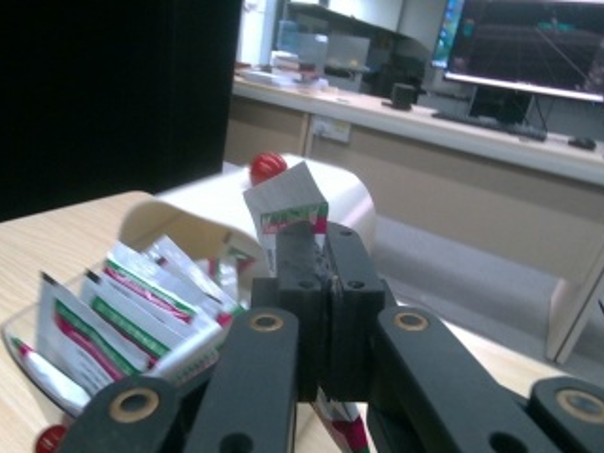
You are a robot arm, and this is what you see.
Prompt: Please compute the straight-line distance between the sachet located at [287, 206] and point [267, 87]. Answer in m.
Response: About 1.68m, straight-line.

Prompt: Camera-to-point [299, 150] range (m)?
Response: Close to 1.74m.

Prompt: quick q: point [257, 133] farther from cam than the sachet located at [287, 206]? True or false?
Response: true

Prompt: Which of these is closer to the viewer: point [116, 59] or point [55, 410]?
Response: Looks like point [55, 410].

